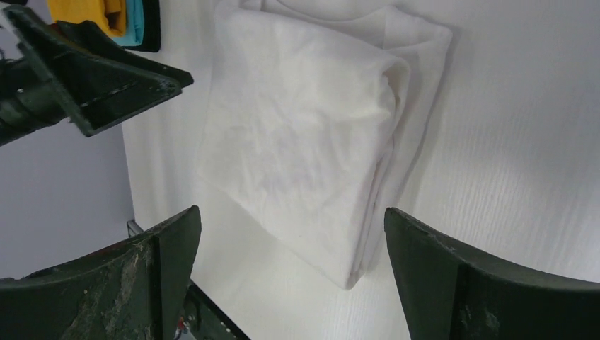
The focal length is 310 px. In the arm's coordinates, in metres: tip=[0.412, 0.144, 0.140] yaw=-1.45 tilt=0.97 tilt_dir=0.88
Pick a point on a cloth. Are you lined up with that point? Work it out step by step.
Cloth: at (323, 90)
Going straight down, the gripper lands at: (408, 173)
Error right in the picture ≈ -0.063 m
Error up in the picture ≈ 0.062 m
Picture right, in the arm's axes = (cos(yaw), sin(yaw)) = (cos(-1.45), sin(-1.45)) = (0.121, -0.993)
Picture up, in the arm's axes = (-sin(yaw), cos(yaw)) = (0.993, 0.121)
Move = error right · picture right + error up · picture up = -0.063 · (0.121, -0.993) + 0.062 · (0.993, 0.121) = (0.054, 0.070) m
Target = tip + move = (0.412, 0.144) + (0.054, 0.070) = (0.466, 0.214) m
Distance to move = √(0.054² + 0.070²) = 0.088 m
Lined up (within 0.02 m)? 0.088 ≥ 0.02, so no
